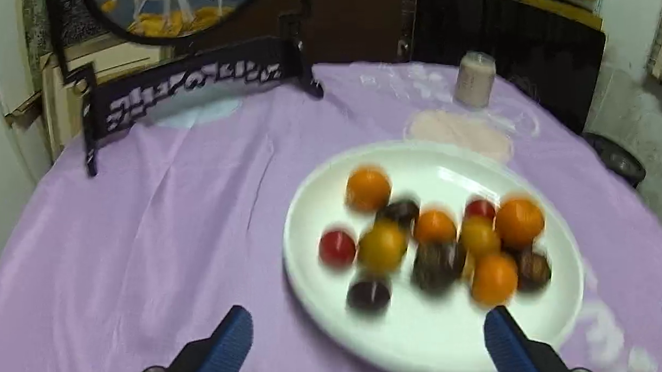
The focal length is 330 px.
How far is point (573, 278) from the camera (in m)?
0.242
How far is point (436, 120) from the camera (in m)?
0.482
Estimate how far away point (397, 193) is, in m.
0.332
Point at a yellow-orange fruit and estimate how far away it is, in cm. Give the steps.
Position in the image: (382, 246)
Endpoints: (360, 239), (402, 258)
Span in pixels = √((402 − 360)² + (258 − 239)²) = 46 px
True span ≈ 3.4 cm
Distance from the camera = focal length × true span / span in pixels = 330 × 3.4 / 46 = 24.4 cm
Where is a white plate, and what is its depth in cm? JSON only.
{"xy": [421, 351], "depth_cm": 21.3}
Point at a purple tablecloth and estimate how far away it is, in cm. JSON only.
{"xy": [149, 265], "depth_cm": 24.2}
